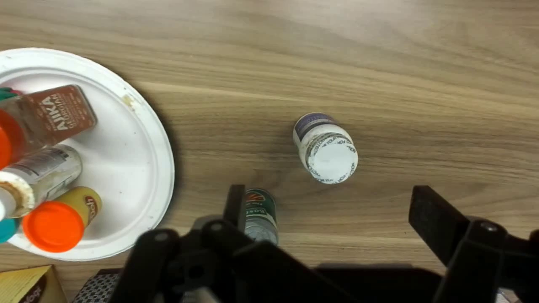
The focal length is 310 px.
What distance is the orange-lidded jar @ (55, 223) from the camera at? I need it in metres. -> roughly 0.282 metres
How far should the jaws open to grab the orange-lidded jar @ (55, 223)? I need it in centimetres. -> roughly 4.4 centimetres
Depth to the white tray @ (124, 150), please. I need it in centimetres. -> roughly 31.5 centimetres
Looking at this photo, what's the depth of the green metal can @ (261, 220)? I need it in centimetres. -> roughly 28.1 centimetres
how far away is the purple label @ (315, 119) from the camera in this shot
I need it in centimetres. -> roughly 28.1 centimetres
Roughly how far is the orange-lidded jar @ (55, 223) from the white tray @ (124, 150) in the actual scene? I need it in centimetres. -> roughly 8.9 centimetres
